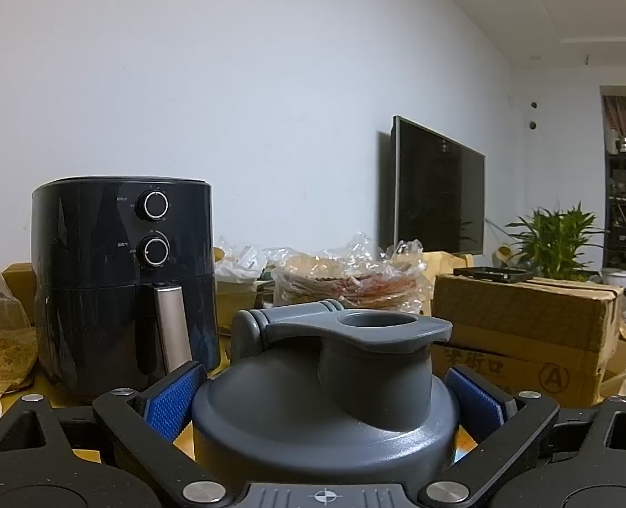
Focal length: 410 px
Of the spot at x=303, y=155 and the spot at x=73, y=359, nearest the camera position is the spot at x=73, y=359.
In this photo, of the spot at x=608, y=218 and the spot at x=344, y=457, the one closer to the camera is the spot at x=344, y=457.
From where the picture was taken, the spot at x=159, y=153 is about 93.0 centimetres away.
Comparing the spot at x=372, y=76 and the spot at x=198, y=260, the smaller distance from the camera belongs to the spot at x=198, y=260.
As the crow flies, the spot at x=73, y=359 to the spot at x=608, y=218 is 339.4 centimetres.
